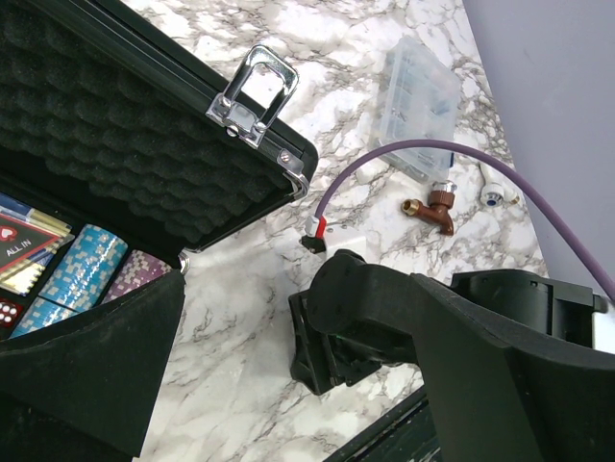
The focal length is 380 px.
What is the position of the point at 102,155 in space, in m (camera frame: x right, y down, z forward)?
(-0.146, -0.056, 0.262)

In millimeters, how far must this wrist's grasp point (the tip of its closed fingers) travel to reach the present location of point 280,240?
311

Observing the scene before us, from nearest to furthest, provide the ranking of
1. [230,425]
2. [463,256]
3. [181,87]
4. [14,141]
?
[181,87] < [14,141] < [230,425] < [463,256]

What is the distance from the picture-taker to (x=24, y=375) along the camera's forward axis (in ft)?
0.224

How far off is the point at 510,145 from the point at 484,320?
820mm

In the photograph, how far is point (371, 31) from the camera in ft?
1.985

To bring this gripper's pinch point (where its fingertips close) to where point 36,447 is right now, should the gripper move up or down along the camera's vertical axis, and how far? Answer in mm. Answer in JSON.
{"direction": "down", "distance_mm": 23}

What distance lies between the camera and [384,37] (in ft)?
2.035

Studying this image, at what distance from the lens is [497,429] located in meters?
0.079

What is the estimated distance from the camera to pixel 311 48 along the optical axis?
53.2 cm

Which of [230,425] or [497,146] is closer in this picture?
[230,425]

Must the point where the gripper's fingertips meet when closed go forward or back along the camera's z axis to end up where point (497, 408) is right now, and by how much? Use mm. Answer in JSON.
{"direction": "back", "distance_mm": 70}

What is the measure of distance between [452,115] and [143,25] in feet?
1.861

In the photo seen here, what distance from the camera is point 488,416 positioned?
0.082 metres

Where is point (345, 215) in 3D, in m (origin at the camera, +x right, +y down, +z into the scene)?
(0.048, -0.028, 0.517)

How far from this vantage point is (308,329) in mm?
362

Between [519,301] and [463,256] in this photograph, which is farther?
[463,256]

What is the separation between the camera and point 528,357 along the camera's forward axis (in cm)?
6.8

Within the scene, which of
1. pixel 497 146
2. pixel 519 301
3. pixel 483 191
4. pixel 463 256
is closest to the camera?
pixel 519 301

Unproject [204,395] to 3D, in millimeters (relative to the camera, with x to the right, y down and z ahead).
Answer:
(-108, 163, 383)

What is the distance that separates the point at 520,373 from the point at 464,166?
67.3 centimetres

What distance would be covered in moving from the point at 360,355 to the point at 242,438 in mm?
164

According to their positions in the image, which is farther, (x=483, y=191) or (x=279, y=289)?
(x=483, y=191)

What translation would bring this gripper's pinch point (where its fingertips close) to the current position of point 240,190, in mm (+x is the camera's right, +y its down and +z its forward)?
(-38, -48, 92)

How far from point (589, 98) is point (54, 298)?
84.3 centimetres

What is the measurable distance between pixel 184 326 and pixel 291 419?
16.5cm

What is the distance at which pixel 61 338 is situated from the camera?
0.274 feet
